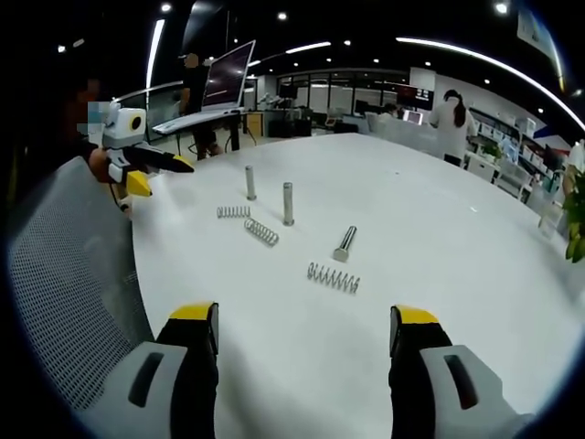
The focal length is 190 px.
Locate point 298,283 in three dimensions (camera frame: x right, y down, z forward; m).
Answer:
(-0.001, 0.059, 0.186)

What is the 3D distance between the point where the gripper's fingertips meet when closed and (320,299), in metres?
0.05

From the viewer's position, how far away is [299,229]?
26.0cm

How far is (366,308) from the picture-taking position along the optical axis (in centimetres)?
16.0

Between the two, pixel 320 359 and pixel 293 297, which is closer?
pixel 320 359

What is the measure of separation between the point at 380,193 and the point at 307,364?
33.8cm

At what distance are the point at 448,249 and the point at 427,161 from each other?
648 millimetres

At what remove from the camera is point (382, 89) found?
12.514 feet

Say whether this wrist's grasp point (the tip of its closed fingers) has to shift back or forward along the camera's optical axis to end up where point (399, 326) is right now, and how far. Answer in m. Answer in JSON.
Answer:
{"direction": "back", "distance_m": 0.055}

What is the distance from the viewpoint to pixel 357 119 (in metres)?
3.89

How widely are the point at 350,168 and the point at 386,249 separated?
314 millimetres

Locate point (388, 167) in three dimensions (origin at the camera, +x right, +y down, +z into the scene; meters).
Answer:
(0.269, -0.168, 0.523)

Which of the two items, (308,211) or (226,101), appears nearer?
(308,211)

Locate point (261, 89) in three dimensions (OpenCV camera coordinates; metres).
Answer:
(-1.174, -4.187, 4.894)

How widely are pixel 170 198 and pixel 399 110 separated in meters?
3.71

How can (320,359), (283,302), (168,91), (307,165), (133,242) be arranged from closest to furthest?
1. (320,359)
2. (283,302)
3. (133,242)
4. (307,165)
5. (168,91)

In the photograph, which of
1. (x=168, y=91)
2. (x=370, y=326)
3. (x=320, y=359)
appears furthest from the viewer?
(x=168, y=91)

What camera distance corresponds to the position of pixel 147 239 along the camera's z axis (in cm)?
22.7

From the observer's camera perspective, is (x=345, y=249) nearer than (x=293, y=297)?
No

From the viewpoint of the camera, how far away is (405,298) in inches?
6.50

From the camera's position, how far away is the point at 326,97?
4.67 meters

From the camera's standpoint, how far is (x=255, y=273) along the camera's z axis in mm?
193

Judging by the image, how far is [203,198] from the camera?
33.0cm

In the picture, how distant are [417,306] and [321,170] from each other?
37.8cm

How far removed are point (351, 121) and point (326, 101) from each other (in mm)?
1339

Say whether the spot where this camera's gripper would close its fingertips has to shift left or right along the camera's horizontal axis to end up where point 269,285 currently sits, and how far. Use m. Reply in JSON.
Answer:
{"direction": "left", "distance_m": 0.034}

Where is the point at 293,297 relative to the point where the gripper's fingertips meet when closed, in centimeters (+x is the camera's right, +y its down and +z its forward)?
(-0.9, 0.7, 4.6)
